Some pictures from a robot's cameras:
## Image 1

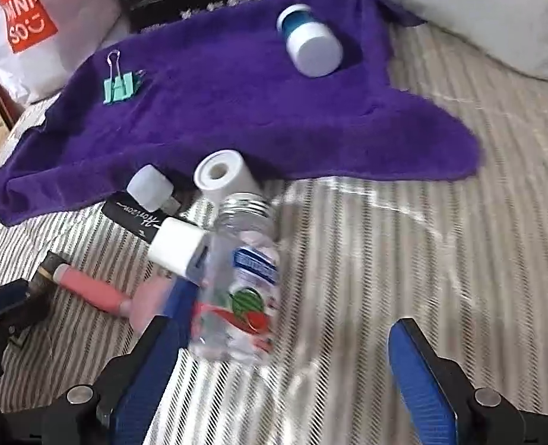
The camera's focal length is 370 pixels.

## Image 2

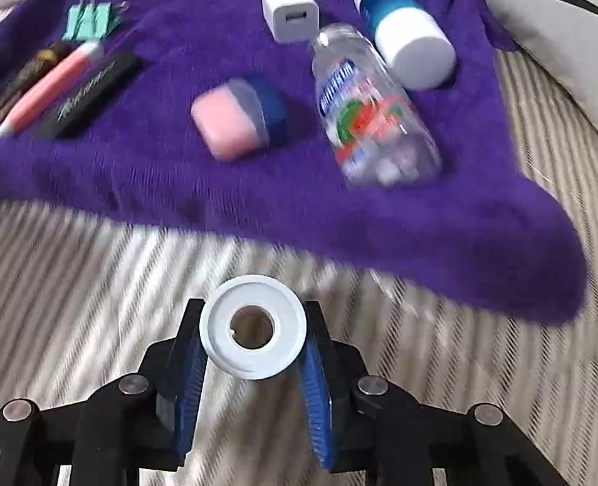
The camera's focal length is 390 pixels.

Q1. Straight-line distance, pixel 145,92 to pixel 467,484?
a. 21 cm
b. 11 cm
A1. a

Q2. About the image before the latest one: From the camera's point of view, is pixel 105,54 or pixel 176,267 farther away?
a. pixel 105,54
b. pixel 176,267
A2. a

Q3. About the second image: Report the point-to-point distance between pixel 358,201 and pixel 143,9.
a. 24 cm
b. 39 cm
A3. a

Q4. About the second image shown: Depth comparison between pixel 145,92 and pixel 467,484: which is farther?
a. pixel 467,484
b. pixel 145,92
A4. b

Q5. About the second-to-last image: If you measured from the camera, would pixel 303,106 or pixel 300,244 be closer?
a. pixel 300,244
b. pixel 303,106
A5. a

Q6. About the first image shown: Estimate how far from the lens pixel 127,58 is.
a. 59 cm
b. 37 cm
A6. b

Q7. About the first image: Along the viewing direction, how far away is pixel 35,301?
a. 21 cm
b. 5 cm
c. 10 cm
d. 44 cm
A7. a

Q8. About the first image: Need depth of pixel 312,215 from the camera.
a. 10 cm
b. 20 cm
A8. b

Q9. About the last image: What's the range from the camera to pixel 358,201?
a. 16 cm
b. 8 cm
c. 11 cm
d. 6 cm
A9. c

